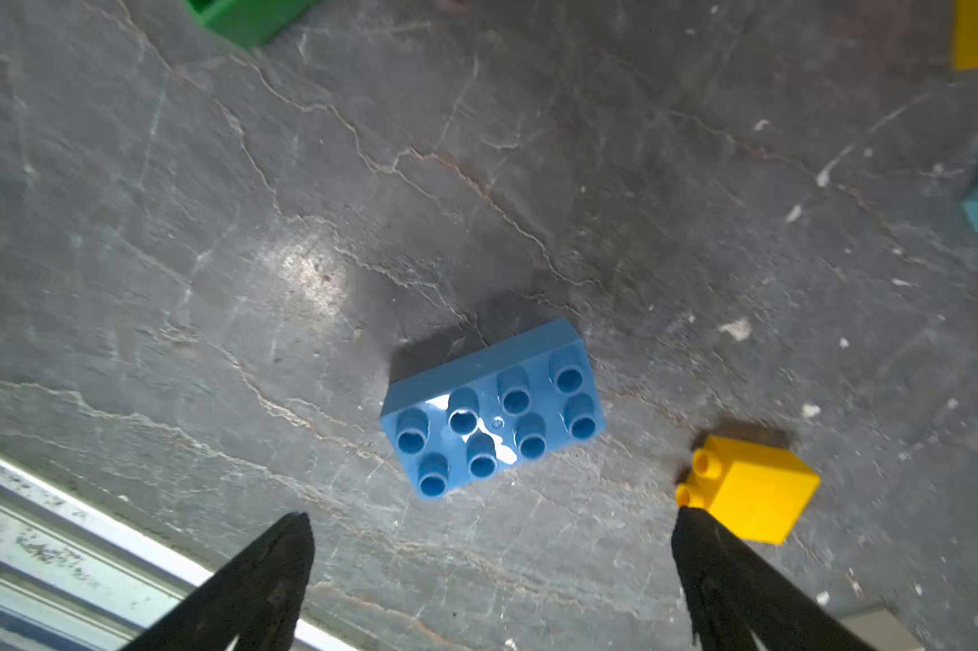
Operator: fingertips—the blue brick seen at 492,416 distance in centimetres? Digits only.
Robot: 3.0
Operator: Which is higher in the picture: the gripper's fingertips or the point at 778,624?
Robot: the gripper's fingertips
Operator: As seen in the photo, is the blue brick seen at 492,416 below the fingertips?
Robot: no
